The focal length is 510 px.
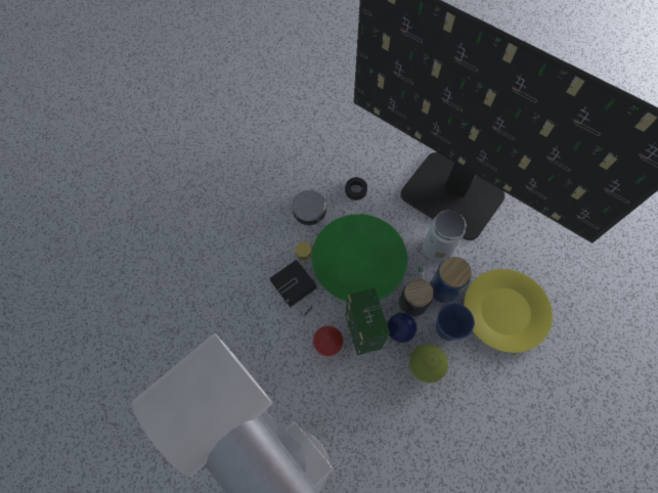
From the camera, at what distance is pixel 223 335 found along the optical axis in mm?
1176

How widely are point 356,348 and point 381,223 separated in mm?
317

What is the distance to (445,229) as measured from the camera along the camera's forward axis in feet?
3.672

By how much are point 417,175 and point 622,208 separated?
48.3 cm

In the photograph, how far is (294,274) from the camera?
1.203 meters

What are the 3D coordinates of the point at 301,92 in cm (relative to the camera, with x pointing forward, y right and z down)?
(143.2, -7.8, -43.1)

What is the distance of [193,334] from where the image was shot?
117.7 cm

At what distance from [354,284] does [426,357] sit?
0.241 metres

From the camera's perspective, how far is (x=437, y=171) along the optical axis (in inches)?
52.09

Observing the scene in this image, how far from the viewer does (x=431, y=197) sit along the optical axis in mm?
1295

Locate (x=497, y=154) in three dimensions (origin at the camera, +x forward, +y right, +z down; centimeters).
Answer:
(106.8, 34.5, -18.8)

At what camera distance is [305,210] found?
4.122 ft

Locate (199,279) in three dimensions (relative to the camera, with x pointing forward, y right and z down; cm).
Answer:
(122.7, -31.5, 8.1)

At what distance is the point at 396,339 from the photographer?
112.7 cm

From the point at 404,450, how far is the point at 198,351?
2.246 ft

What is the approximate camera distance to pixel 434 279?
1147 millimetres

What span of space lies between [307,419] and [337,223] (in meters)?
0.463

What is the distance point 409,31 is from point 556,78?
0.895ft
